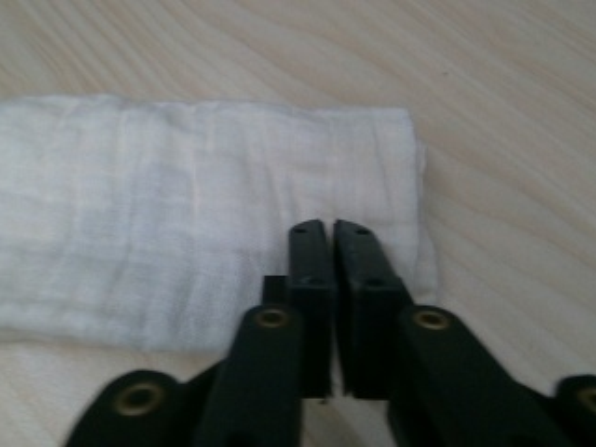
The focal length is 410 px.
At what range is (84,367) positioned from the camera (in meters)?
0.096

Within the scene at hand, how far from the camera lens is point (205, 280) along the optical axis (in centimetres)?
9.2

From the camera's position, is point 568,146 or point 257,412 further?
point 568,146

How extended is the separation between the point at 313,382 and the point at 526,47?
15.3 cm

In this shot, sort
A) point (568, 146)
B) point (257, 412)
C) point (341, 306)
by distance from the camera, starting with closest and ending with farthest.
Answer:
point (257, 412)
point (341, 306)
point (568, 146)

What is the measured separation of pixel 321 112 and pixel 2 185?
83mm

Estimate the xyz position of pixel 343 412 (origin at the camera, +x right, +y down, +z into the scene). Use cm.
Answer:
(1.2, 4.9, 10.5)

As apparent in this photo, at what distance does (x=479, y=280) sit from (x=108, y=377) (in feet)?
0.338

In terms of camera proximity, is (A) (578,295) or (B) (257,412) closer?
(B) (257,412)

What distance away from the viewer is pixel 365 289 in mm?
72

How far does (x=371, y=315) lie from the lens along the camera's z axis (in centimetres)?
7.2

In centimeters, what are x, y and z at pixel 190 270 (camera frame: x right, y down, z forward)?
(-2.5, 1.1, 9.2)

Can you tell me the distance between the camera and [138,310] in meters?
0.089

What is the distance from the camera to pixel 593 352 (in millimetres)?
115

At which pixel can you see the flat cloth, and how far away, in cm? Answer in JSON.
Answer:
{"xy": [123, 215], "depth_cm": 9.4}

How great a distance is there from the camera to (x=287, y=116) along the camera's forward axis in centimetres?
11.0

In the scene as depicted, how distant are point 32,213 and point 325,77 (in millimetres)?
104

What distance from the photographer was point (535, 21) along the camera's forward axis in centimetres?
16.2
